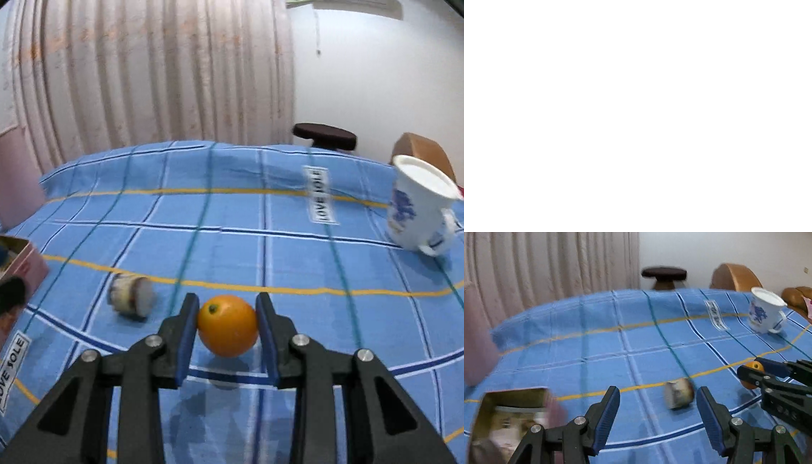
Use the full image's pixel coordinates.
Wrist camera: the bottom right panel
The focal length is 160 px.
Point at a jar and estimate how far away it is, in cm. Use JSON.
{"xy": [679, 396], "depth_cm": 17.8}
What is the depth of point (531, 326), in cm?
29.4
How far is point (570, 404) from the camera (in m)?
0.186
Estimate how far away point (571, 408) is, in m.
0.181
